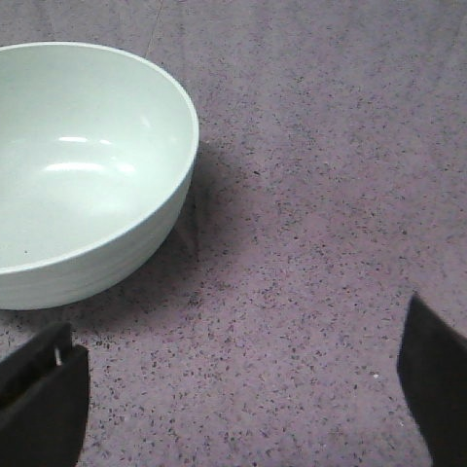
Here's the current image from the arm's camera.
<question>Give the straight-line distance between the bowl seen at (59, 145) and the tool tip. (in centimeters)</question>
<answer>30.0 cm.</answer>
